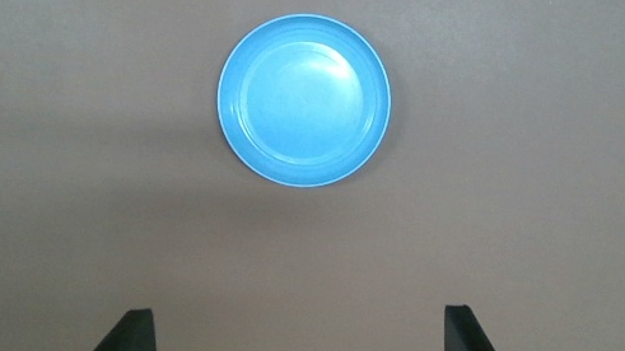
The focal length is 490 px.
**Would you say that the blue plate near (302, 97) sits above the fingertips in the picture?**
Yes.

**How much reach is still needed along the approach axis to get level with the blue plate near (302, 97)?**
Something like 42.0 centimeters.

